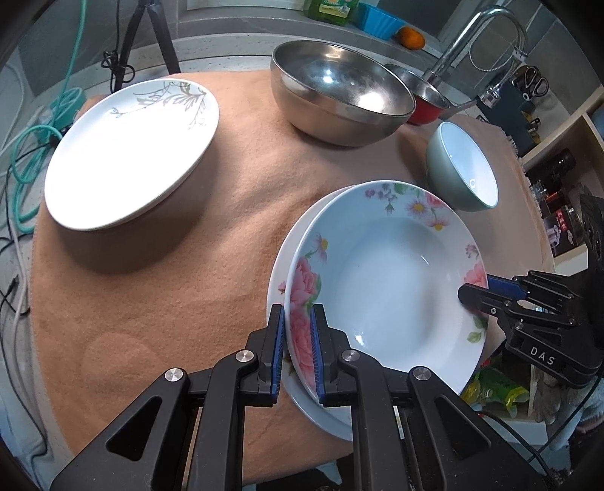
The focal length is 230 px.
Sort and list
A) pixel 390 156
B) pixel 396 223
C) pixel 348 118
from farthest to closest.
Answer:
pixel 390 156, pixel 396 223, pixel 348 118

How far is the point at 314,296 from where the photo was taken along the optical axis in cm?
14.5

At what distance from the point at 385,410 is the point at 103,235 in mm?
206

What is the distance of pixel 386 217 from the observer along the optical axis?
0.167 meters

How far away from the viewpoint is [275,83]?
16.1 centimetres

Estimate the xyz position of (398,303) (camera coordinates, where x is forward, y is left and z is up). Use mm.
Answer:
(167, -79, -42)

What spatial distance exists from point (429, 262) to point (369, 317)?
75 millimetres

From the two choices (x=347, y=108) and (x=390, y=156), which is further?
(x=390, y=156)

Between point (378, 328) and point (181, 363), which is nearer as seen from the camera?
point (181, 363)

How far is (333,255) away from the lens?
0.154 meters

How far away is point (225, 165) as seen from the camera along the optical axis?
17.7 cm

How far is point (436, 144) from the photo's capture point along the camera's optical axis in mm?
187

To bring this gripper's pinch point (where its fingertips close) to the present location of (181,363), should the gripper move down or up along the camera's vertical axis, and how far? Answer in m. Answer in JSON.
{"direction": "down", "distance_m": 0.041}

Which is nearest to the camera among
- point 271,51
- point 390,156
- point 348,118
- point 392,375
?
point 392,375

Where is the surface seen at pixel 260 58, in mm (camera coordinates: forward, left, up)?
(315, 69, 353)

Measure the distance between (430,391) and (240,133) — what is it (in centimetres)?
22.8

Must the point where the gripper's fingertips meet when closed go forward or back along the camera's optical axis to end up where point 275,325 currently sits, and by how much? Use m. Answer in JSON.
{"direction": "back", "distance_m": 0.030}

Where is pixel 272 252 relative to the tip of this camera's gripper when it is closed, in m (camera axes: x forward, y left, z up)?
(0.035, 0.018, 0.033)

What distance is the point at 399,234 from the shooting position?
17.5 cm

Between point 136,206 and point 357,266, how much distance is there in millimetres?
158

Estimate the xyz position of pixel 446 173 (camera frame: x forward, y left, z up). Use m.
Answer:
(0.184, -0.145, 0.075)

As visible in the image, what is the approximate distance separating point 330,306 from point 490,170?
26.6 cm

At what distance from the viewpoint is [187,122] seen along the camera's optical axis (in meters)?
0.180

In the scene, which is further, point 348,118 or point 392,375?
point 348,118

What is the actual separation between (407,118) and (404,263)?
4.83 inches

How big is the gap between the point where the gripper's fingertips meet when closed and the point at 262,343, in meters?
0.045

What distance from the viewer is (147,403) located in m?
0.049
